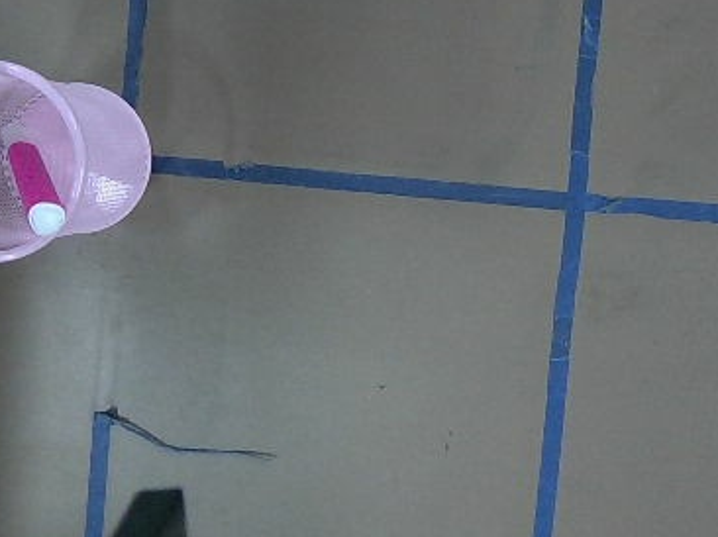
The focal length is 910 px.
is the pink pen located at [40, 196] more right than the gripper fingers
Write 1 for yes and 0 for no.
0
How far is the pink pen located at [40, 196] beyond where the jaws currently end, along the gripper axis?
Approx. 23.8 cm
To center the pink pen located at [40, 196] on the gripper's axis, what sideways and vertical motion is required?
16.4 cm left, 2.3 cm up
